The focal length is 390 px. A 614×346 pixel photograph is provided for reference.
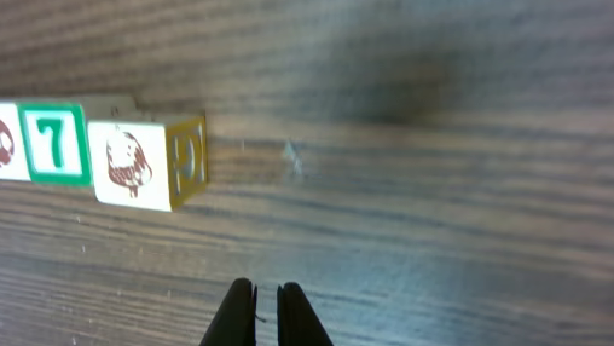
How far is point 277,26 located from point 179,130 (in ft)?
0.165

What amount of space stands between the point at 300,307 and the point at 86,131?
0.099 metres

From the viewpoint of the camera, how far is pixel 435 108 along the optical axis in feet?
0.437

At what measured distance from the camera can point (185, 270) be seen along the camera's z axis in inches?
6.85

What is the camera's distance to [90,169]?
133 mm

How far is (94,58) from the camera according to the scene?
15.5cm

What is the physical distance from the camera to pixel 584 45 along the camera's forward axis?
12.0 cm

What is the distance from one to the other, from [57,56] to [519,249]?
7.72 inches

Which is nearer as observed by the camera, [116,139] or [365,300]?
[116,139]

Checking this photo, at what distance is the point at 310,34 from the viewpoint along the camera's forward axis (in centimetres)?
13.5

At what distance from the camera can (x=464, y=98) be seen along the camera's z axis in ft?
0.428

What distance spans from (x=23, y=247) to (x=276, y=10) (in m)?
0.176

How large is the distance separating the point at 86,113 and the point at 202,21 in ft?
0.174

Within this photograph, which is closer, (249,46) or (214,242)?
(249,46)

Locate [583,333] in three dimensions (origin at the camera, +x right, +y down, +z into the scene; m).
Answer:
(0.095, 0.055, 0.144)

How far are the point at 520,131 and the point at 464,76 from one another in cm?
2.5

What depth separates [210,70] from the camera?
146 mm

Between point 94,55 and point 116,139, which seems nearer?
point 116,139

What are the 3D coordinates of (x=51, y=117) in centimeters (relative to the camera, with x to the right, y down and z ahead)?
(-9.0, -1.9, 13.1)

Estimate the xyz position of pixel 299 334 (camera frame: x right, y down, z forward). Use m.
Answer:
(-0.002, 0.028, 0.070)

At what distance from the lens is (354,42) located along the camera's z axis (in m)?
0.133
